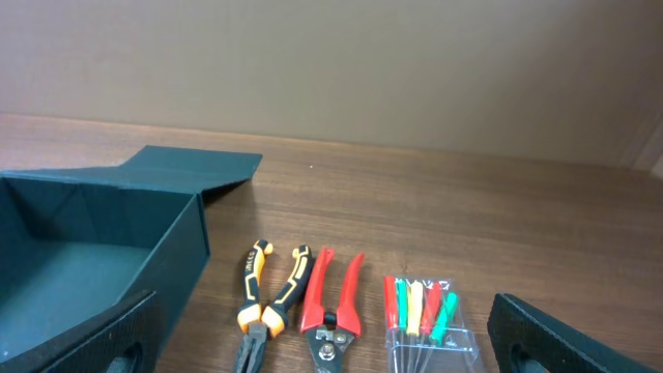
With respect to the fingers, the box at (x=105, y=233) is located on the left.
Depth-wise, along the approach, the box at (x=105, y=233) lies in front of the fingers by 22 centimeters.
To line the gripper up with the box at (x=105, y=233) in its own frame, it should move 24 centimeters to the left and 12 centimeters down.
